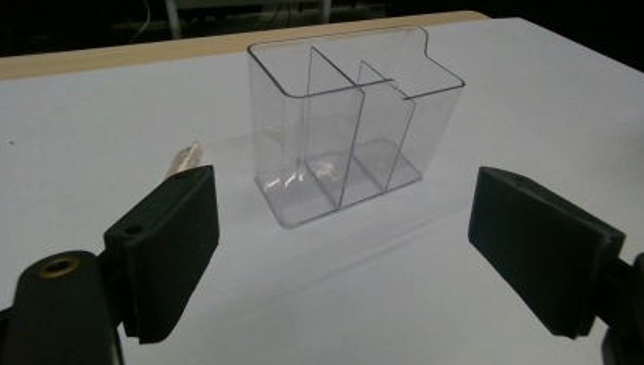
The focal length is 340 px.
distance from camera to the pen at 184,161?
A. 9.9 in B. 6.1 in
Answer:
A
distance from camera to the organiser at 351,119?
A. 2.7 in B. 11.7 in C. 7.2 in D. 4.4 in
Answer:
C
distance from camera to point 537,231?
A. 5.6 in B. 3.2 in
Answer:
B
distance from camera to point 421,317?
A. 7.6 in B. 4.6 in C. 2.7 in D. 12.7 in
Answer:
A
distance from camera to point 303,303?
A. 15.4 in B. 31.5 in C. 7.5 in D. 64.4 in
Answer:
C
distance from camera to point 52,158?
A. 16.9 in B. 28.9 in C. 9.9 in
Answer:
C
